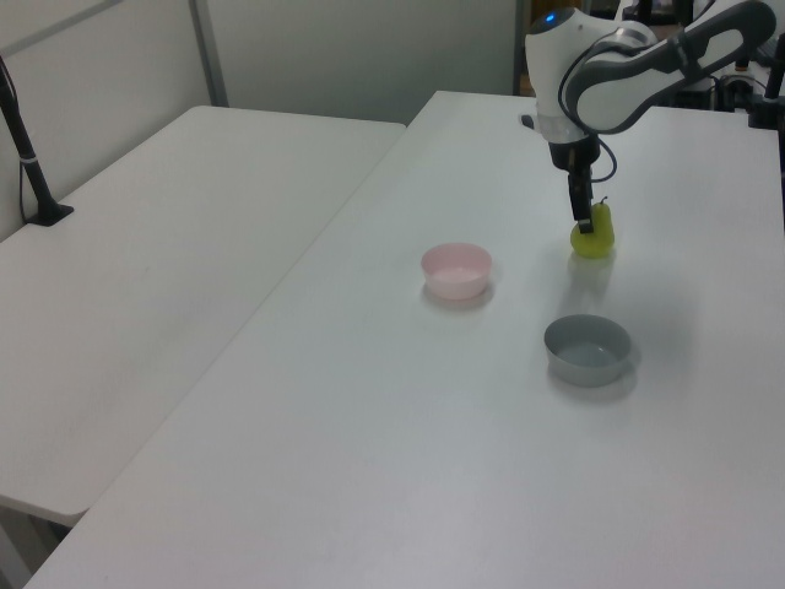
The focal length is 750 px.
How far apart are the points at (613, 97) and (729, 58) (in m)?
0.137
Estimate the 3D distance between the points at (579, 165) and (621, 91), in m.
0.214
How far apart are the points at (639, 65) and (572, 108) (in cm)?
10.4
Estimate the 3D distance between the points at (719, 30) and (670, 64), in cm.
6.4
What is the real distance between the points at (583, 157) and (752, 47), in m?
0.308
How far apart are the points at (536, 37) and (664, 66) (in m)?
0.195
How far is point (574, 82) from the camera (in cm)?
97.5
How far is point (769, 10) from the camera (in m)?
0.848
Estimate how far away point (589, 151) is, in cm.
113.6
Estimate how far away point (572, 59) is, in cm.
103.6
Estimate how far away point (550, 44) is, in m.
1.024
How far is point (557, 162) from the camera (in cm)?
116.3
